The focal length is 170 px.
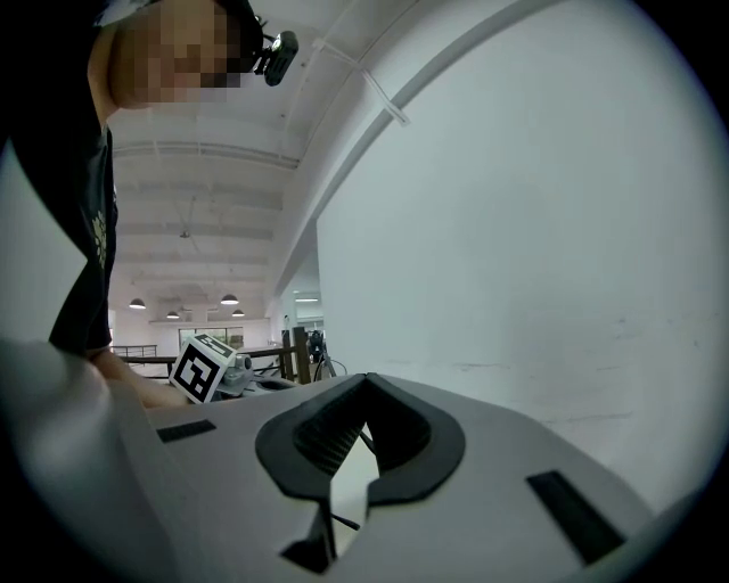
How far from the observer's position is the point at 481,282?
0.40 m

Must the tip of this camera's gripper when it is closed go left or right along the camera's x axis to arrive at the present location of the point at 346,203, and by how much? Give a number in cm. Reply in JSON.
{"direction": "left", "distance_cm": 11.2}

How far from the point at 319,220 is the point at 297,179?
1.25m

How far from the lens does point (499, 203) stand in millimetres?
345

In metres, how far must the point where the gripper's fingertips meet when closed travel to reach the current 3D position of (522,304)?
0.42

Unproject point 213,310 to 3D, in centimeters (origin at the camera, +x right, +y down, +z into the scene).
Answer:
(-496.4, 67.2, 449.5)

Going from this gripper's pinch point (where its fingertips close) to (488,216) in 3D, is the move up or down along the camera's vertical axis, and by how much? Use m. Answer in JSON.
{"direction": "up", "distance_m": 0.242}

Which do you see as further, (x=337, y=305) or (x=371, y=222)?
(x=337, y=305)

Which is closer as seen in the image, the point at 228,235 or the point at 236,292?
the point at 228,235

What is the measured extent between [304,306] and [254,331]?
201.5cm

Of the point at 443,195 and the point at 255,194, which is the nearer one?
the point at 443,195

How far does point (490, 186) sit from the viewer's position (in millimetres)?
358

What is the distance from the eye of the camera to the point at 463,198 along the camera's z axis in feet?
1.40

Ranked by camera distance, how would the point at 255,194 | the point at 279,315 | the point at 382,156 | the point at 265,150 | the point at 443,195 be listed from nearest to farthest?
the point at 443,195
the point at 382,156
the point at 265,150
the point at 255,194
the point at 279,315

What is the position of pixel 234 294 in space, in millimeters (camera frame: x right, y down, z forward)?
(-4264, 152, 4755)

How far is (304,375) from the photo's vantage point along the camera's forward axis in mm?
2093

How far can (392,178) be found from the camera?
659 millimetres

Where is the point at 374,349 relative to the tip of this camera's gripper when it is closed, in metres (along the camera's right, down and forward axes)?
(0.042, 0.220, 0.659)

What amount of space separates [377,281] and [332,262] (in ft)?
1.63

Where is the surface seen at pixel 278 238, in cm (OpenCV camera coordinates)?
(-176.9, -103.0, 317.3)

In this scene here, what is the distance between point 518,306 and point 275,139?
9.141 feet

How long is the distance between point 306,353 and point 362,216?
77.84 inches

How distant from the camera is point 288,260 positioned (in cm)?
218.6

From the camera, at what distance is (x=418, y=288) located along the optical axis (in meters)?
0.57

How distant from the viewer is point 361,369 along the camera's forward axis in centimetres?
84.5

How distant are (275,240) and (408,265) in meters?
3.83

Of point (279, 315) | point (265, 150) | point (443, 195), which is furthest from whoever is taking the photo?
point (279, 315)
